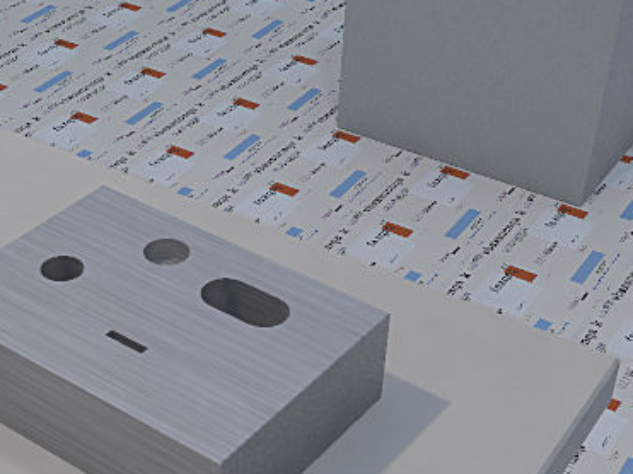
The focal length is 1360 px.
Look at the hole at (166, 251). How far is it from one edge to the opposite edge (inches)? 0.9 inches
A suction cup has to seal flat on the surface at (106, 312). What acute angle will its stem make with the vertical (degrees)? 0 degrees
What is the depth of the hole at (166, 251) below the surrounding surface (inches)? 0.4 inches
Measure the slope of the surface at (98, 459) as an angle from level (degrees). 90 degrees
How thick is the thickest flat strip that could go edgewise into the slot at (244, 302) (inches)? 0.9 inches
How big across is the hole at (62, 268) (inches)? 0.8 inches
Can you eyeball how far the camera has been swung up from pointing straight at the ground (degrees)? 56 degrees
